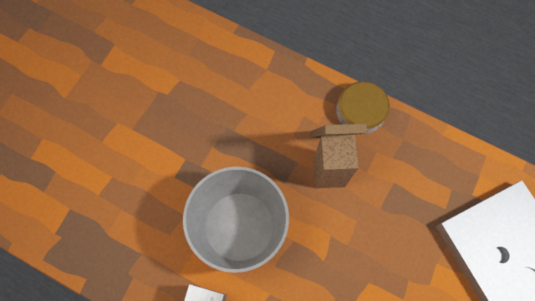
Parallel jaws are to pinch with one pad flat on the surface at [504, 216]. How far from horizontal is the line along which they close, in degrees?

90

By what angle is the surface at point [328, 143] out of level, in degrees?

0

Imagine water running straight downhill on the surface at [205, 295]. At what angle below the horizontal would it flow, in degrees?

1

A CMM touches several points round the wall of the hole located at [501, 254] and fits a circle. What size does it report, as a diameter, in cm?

2.6

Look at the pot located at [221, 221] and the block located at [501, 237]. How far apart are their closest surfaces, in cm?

24.4

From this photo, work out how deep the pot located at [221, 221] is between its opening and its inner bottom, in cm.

8.8

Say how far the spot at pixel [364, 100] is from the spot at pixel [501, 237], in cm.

29.8

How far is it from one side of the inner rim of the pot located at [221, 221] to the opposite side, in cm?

14.2

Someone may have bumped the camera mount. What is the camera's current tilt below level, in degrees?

73

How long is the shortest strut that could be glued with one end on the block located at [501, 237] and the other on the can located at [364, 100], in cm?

18.2

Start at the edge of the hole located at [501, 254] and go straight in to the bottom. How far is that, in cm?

1.6

